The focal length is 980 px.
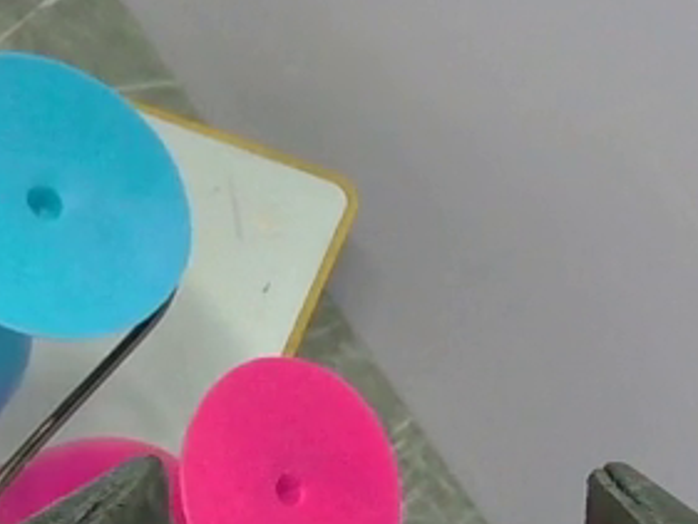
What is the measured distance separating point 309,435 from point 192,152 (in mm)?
357

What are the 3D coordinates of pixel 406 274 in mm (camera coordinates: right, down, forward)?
(42, 10, 704)

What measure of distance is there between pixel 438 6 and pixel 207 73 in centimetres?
19.9

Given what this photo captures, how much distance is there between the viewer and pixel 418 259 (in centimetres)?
69.1

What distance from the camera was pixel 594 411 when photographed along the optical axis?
0.67 meters

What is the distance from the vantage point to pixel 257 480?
0.866ft

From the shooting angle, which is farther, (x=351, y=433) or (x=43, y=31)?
(x=43, y=31)

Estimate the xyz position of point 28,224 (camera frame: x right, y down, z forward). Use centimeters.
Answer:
(-7.7, -0.9, 24.4)

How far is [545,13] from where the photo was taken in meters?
0.55

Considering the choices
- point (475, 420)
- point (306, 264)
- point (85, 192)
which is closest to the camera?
point (85, 192)

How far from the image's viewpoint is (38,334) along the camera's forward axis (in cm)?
23.2

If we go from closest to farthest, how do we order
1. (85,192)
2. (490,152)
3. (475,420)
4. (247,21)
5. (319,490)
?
(85,192) → (319,490) → (490,152) → (247,21) → (475,420)

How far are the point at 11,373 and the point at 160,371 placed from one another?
0.621 feet

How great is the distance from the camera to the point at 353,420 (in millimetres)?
289

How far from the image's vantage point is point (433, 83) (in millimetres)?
612

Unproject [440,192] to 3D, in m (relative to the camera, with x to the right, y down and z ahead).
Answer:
(0.061, -0.045, 0.650)

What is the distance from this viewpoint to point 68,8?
2.255ft

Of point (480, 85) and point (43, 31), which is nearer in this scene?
point (480, 85)

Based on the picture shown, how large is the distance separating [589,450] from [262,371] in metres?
0.47

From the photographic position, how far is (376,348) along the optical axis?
2.503 feet

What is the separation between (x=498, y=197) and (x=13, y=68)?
415 millimetres

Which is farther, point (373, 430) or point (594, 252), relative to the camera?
point (594, 252)

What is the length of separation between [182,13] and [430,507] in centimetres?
41.1
